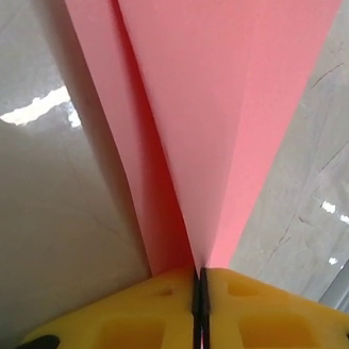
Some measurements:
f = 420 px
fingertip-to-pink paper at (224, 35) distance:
6 cm
